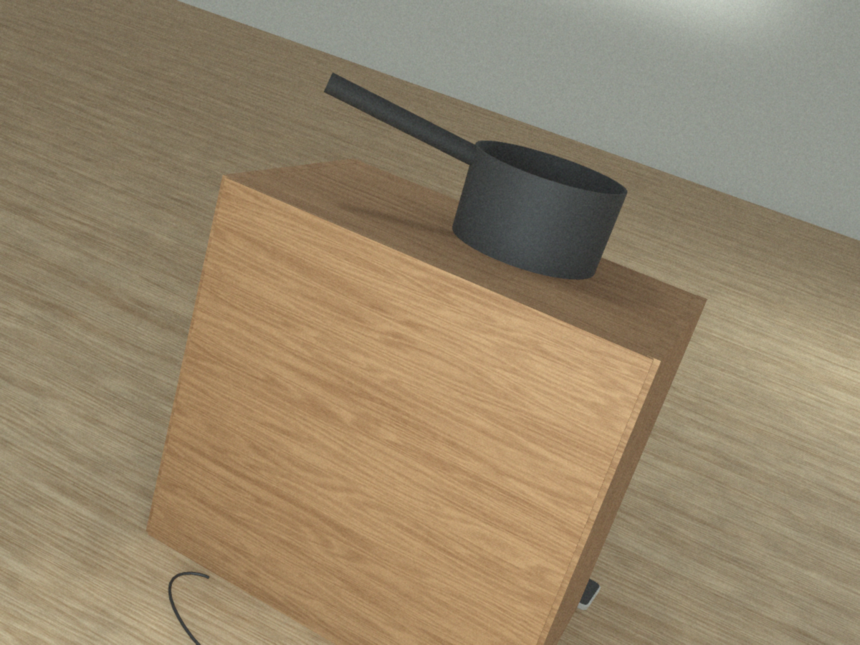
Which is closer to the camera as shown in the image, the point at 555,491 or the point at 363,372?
the point at 555,491

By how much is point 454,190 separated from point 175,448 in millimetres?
2357

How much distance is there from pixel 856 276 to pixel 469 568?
360.5 centimetres

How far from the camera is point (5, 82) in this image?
9.439 ft

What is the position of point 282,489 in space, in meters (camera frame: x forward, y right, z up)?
(1.013, -0.158, -0.180)

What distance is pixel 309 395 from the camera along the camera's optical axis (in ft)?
3.191

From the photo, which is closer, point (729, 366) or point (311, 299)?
point (311, 299)

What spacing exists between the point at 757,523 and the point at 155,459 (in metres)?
0.994

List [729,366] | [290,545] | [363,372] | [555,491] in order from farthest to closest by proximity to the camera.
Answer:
[729,366]
[290,545]
[363,372]
[555,491]

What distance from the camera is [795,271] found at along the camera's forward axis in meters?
3.743

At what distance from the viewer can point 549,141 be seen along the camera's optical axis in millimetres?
5115

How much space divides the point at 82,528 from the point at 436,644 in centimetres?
43.3

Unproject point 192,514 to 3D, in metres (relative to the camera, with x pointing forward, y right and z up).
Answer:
(1.074, -0.271, -0.219)

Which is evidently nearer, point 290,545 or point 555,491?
point 555,491

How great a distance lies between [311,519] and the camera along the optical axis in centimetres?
100.6

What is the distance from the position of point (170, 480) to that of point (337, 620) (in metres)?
0.249

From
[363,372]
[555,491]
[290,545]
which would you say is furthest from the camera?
[290,545]

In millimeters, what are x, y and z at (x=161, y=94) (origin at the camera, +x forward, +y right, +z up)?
(3372, -961, 817)

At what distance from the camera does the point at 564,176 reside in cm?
108.5

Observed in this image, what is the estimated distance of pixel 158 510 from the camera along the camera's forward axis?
1094 mm

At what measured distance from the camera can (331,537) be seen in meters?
1.000

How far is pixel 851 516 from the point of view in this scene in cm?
173.3

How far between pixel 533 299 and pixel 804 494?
1.124 m
